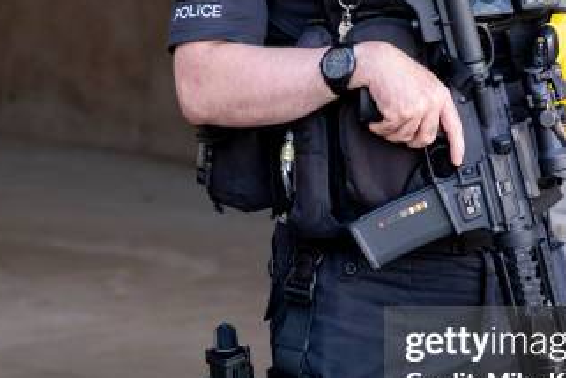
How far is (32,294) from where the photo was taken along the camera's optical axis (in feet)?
53.7

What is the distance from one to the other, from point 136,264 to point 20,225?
1.80 meters

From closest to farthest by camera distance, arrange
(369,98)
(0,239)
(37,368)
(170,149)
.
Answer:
(369,98) < (37,368) < (0,239) < (170,149)

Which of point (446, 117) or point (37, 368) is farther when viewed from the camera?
point (37, 368)

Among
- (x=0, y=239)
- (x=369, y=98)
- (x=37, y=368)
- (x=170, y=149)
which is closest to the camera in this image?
(x=369, y=98)

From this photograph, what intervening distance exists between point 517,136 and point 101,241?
37.1 feet

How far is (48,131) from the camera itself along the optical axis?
23.8 metres

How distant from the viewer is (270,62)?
6952 mm

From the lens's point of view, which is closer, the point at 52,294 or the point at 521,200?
the point at 521,200

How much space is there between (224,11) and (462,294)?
25.5 inches

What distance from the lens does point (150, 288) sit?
54.2ft

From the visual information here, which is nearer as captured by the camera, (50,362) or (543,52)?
(543,52)

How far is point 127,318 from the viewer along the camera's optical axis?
15645mm

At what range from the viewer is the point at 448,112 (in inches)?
271

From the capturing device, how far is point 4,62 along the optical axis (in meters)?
24.2

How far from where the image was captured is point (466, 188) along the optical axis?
7.04m

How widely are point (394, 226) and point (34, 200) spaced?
43.9 ft

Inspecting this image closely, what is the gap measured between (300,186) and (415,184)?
187 millimetres

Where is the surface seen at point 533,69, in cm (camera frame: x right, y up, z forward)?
(41, 19, 718)

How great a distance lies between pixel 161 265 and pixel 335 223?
33.8 ft

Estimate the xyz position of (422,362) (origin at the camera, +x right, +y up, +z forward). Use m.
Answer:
(0.23, -0.28, 7.20)

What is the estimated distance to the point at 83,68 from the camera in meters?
23.2

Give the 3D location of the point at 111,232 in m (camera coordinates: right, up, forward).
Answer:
(-0.73, -0.18, 18.73)
